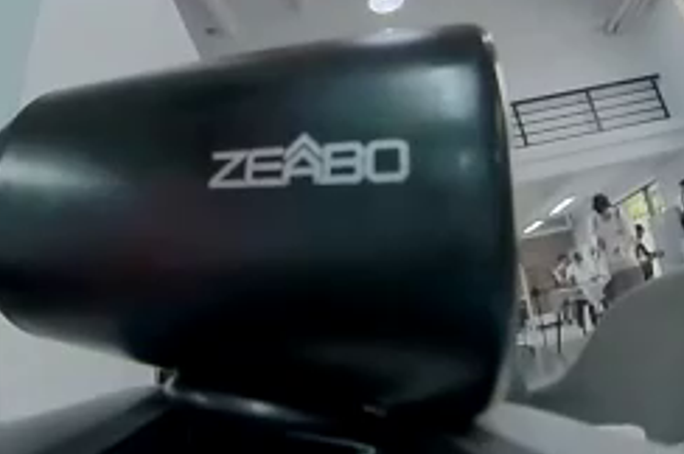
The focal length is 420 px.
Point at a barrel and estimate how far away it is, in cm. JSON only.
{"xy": [256, 222], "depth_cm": 7.8}
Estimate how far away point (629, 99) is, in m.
4.94
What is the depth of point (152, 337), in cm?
9.0
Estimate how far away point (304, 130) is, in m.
0.08
